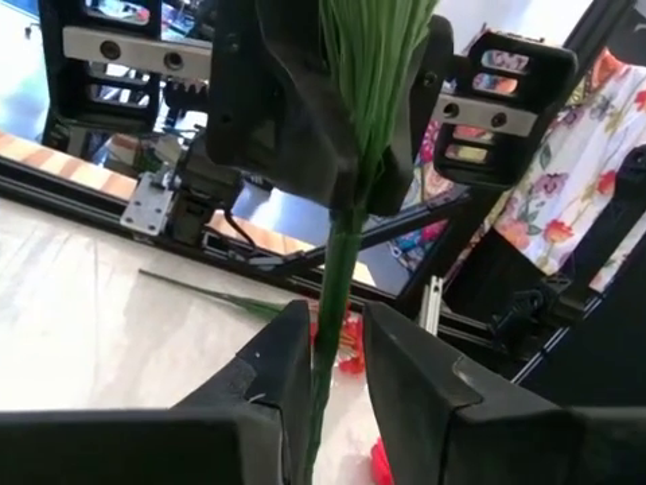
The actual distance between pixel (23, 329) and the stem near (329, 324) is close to 37.6 cm.
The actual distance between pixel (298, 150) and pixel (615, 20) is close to 59.7 cm.
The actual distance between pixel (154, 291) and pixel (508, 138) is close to 42.4 cm.
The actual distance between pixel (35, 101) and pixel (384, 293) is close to 299.0 cm.
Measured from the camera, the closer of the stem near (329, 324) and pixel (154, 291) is the stem near (329, 324).
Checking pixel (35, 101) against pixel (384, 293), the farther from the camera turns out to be pixel (35, 101).
